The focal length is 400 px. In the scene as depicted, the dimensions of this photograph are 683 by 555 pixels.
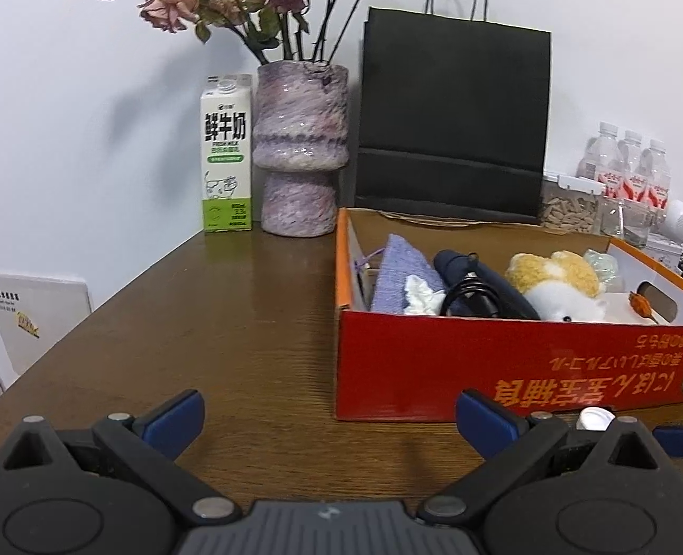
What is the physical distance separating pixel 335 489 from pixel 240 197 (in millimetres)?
466

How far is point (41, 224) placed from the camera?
2.315ft

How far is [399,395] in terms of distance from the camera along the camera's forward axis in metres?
0.204

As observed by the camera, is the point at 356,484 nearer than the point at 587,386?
Yes

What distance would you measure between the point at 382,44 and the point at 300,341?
0.396 m

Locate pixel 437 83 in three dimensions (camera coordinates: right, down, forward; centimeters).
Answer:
(12.6, -25.5, 46.5)

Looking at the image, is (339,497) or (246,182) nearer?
(339,497)

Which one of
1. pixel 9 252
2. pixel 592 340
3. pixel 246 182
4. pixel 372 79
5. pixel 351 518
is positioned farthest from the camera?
pixel 9 252

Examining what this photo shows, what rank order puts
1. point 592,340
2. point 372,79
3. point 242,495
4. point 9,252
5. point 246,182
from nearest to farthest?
point 242,495 < point 592,340 < point 372,79 < point 246,182 < point 9,252

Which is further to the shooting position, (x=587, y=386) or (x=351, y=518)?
(x=587, y=386)

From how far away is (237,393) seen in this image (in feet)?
0.772

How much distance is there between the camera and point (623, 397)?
0.681 ft

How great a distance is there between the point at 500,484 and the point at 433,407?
149 mm

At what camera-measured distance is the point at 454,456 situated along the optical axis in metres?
0.191

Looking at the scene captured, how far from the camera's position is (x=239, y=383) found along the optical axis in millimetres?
244

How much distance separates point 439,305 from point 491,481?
0.188 meters

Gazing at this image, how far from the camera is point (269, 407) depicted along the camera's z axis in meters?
0.225

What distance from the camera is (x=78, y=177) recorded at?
66.2cm

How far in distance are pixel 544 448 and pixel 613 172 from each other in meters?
0.628

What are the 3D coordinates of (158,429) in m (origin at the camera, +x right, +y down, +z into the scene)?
(-0.054, 0.045, 0.102)

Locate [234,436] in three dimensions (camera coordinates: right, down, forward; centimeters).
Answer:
(-5.9, 8.7, 20.0)

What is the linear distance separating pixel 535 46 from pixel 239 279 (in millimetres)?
482

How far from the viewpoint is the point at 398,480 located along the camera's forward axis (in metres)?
0.177
